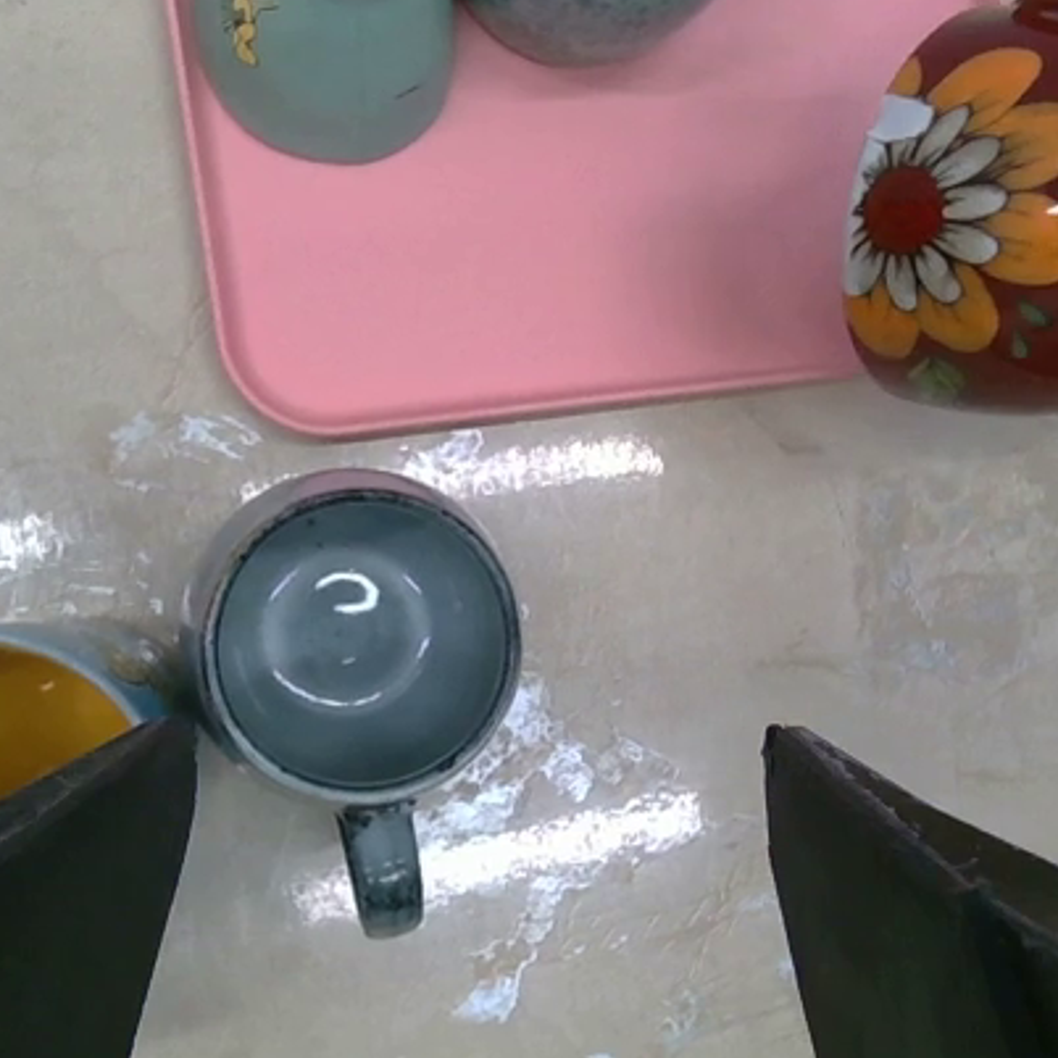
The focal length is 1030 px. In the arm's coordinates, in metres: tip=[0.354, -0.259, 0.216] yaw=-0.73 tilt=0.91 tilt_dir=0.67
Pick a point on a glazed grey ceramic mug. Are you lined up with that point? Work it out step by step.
Glazed grey ceramic mug: at (348, 609)
Going straight down, the gripper lands at: (369, 680)
Error right in the image ≈ -0.007 m
Error up in the image ≈ 0.023 m
Image right, in the arm's axes = (cos(yaw), sin(yaw)) = (cos(-0.73), sin(-0.73)) = (0.745, -0.667)
Image up, in the arm's axes = (-sin(yaw), cos(yaw)) = (0.667, 0.745)
Move = error right * image right + error up * image up = -0.007 * (0.745, -0.667) + 0.023 * (0.667, 0.745) = (0.010, 0.022) m
New position = tip + move = (0.354, -0.259) + (0.010, 0.022) = (0.364, -0.237) m
Length of the move = sqrt(0.010^2 + 0.022^2) = 0.024 m
Lined up (within 0.02 m)? 0.024 >= 0.02, so no
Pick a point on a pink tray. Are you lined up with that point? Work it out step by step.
Pink tray: at (601, 238)
Going straight down, the gripper lands at: (369, 680)
Error right in the image ≈ 0.079 m
Error up in the image ≈ 0.155 m
Image right, in the arm's axes = (cos(yaw), sin(yaw)) = (cos(-0.73), sin(-0.73)) = (0.745, -0.667)
Image up, in the arm's axes = (-sin(yaw), cos(yaw)) = (0.667, 0.745)
Move = error right * image right + error up * image up = 0.079 * (0.745, -0.667) + 0.155 * (0.667, 0.745) = (0.162, 0.063) m
New position = tip + move = (0.354, -0.259) + (0.162, 0.063) = (0.516, -0.196) m
Length of the move = sqrt(0.162^2 + 0.063^2) = 0.174 m
Lined up (within 0.02 m)? 0.174 >= 0.02, so no
